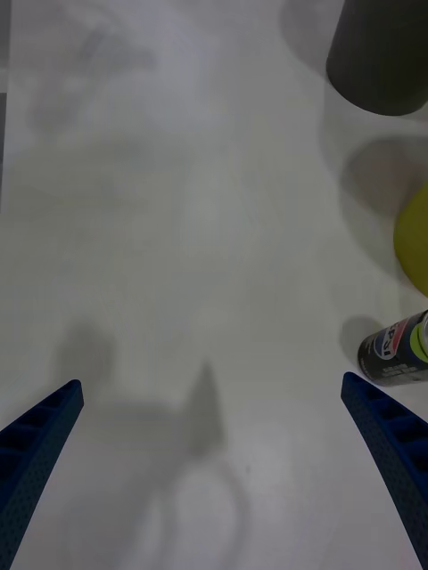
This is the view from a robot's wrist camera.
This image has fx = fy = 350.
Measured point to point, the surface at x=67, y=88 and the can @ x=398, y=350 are 45 centimeters apart.
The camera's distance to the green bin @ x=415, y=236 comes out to 36 centimeters.
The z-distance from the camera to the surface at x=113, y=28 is 47 centimeters.
